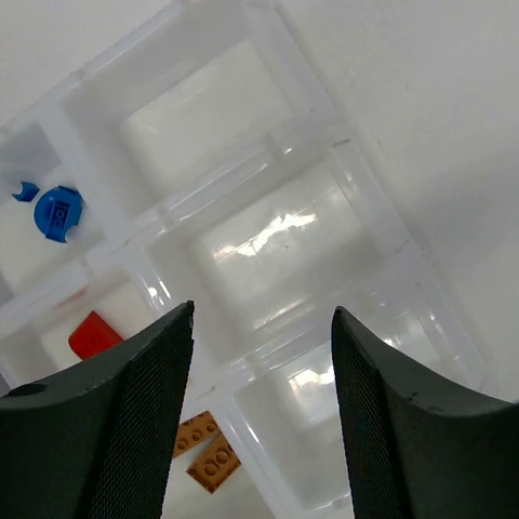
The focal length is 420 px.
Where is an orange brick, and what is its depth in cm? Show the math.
Position in the image: (217, 462)
Opposite edges: (204, 453), (228, 477)
Apparent size = sqrt((228 - 204)^2 + (477 - 453)^2) = 34 px
True size: about 3.0 cm
Distance = focal length * true size / apparent size = 420 * 3.0 / 34 = 37.1 cm
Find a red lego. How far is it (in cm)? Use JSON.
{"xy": [92, 337], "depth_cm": 37.1}
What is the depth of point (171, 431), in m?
0.121
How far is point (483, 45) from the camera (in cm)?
33.8
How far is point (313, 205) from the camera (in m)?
0.360
